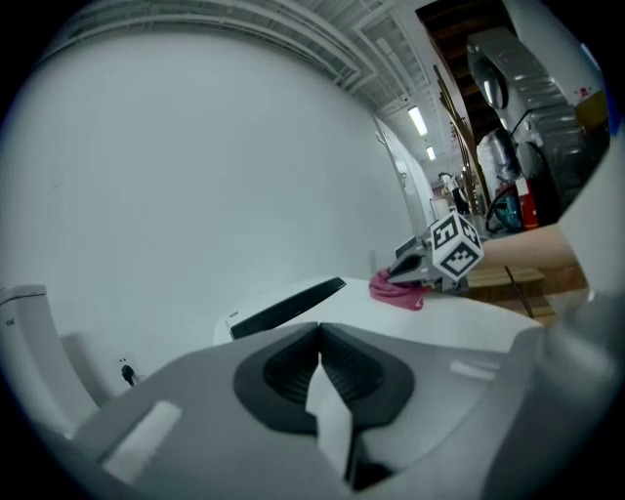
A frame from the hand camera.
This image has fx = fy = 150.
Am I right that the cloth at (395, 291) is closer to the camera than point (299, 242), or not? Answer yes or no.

Yes

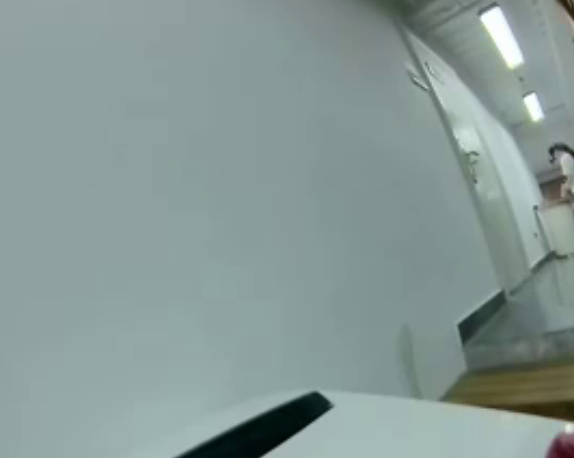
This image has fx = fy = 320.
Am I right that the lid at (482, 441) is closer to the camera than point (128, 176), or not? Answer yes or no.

Yes

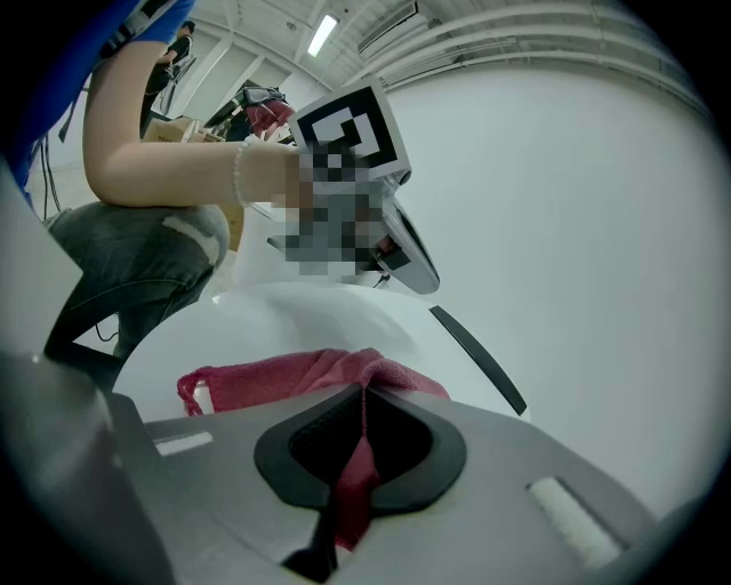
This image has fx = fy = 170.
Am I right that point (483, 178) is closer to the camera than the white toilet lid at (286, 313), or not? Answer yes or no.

No

